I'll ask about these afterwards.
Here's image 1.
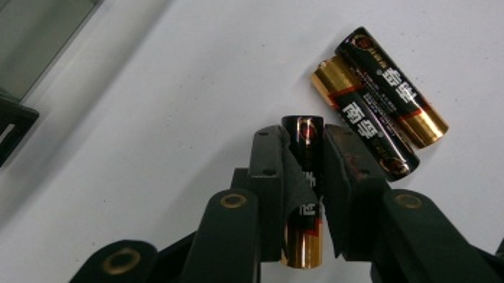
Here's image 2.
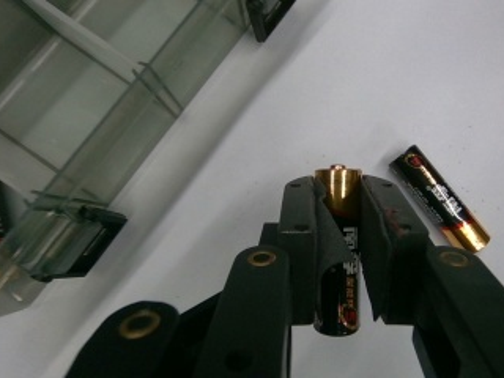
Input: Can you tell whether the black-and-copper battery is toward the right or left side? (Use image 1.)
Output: right
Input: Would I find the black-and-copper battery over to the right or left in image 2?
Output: right
